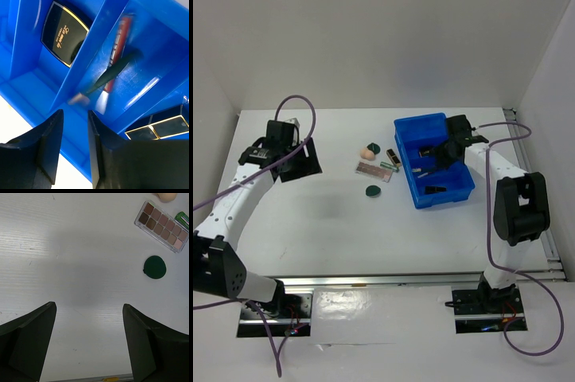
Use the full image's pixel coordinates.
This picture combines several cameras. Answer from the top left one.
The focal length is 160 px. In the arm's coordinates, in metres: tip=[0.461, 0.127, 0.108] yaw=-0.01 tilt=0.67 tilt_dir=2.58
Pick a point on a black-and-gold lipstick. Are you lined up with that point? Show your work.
Black-and-gold lipstick: at (158, 128)
Going straight down, the gripper lands at: (109, 83)
Error right in the picture: about 0.070 m
Error up in the picture: about -0.033 m
Picture right, in the arm's axes = (cos(yaw), sin(yaw)) = (cos(-0.01), sin(-0.01)) = (1.000, -0.010)
Picture up, in the arm's axes = (-sin(yaw), cos(yaw)) = (0.010, 1.000)
Move = error right * picture right + error up * picture up = 0.070 * (1.000, -0.010) + (-0.033) * (0.010, 1.000) = (0.070, -0.034) m
New position = tip + move = (0.461, 0.127) + (0.070, -0.034) = (0.531, 0.093) m
Length of the move = sqrt(0.070^2 + (-0.034)^2) = 0.078 m
Lined up (within 0.02 m)? 0.078 >= 0.02, so no
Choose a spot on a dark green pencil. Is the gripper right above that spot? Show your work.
Dark green pencil: at (109, 76)
Going straight down, the gripper lands at: (109, 83)
Error right in the picture: about 0.001 m
Error up in the picture: about 0.012 m
Picture right, in the arm's axes = (cos(yaw), sin(yaw)) = (cos(-0.01), sin(-0.01)) = (1.000, -0.010)
Picture up, in the arm's axes = (-sin(yaw), cos(yaw)) = (0.010, 1.000)
Move = error right * picture right + error up * picture up = 0.001 * (1.000, -0.010) + 0.012 * (0.010, 1.000) = (0.001, 0.012) m
New position = tip + move = (0.461, 0.127) + (0.001, 0.012) = (0.462, 0.139) m
Length of the move = sqrt(0.001^2 + 0.012^2) = 0.012 m
Lined up (within 0.02 m)? 0.012 < 0.02, so yes
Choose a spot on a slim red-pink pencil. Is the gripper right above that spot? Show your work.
Slim red-pink pencil: at (119, 39)
Going straight down, the gripper lands at: (109, 83)
Error right in the picture: about 0.007 m
Error up in the picture: about 0.057 m
Picture right, in the arm's axes = (cos(yaw), sin(yaw)) = (cos(-0.01), sin(-0.01)) = (1.000, -0.010)
Picture up, in the arm's axes = (-sin(yaw), cos(yaw)) = (0.010, 1.000)
Move = error right * picture right + error up * picture up = 0.007 * (1.000, -0.010) + 0.057 * (0.010, 1.000) = (0.008, 0.057) m
New position = tip + move = (0.461, 0.127) + (0.008, 0.057) = (0.469, 0.184) m
Length of the move = sqrt(0.008^2 + 0.057^2) = 0.058 m
Lined up (within 0.02 m)? 0.058 >= 0.02, so no
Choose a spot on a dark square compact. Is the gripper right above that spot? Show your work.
Dark square compact: at (64, 33)
Going straight down, the gripper lands at: (109, 83)
Error right in the picture: about -0.059 m
Error up in the picture: about 0.059 m
Picture right, in the arm's axes = (cos(yaw), sin(yaw)) = (cos(-0.01), sin(-0.01)) = (1.000, -0.010)
Picture up, in the arm's axes = (-sin(yaw), cos(yaw)) = (0.010, 1.000)
Move = error right * picture right + error up * picture up = -0.059 * (1.000, -0.010) + 0.059 * (0.010, 1.000) = (-0.058, 0.060) m
New position = tip + move = (0.461, 0.127) + (-0.058, 0.060) = (0.403, 0.187) m
Length of the move = sqrt((-0.058)^2 + 0.060^2) = 0.083 m
Lined up (within 0.02 m)? 0.083 >= 0.02, so no
